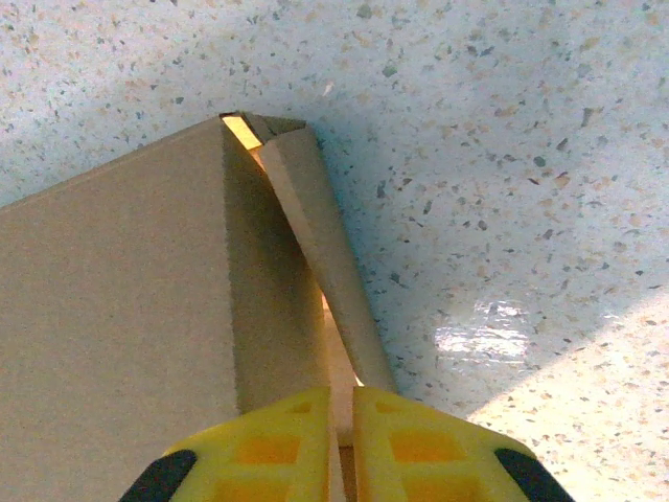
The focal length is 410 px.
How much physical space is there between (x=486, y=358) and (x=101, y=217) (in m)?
0.13

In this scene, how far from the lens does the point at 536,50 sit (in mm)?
106

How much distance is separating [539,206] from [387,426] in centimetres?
8.4

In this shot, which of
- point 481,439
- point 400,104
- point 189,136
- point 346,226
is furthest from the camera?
point 346,226

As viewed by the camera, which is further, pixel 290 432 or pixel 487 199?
pixel 487 199

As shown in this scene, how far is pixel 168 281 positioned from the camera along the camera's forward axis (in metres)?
0.10

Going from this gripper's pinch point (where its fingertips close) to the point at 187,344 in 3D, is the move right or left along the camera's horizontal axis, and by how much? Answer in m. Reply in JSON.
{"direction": "left", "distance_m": 0.037}

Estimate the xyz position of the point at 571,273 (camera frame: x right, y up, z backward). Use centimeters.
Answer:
(7.3, -0.6, -12.5)

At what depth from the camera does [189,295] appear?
0.320ft

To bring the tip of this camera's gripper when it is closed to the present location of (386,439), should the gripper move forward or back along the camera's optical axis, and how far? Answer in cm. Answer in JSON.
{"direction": "back", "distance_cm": 2.6}

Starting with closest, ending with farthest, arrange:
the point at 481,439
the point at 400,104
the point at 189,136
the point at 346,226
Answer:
the point at 481,439 < the point at 189,136 < the point at 400,104 < the point at 346,226

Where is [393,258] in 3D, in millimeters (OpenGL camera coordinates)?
(20, -1, -144)

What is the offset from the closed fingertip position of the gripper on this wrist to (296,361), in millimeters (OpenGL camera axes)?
(-13, 5, -23)

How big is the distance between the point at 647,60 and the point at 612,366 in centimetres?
9.1

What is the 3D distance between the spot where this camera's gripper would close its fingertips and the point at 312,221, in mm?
47

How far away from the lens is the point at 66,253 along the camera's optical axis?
0.403ft

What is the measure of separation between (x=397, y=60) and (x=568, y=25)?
0.04 m

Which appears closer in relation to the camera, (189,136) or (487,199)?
(189,136)

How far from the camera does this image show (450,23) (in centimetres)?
11.1

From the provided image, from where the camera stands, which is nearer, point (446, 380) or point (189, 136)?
point (189, 136)

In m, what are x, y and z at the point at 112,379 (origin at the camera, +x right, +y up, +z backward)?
(-0.060, -0.033, -0.109)

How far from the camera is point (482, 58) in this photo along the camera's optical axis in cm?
11.1

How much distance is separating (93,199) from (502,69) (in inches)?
4.78

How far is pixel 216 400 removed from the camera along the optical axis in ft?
0.30

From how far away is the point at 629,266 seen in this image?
0.12m

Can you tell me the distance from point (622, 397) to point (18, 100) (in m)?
0.26

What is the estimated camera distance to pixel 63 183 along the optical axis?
12.8 cm
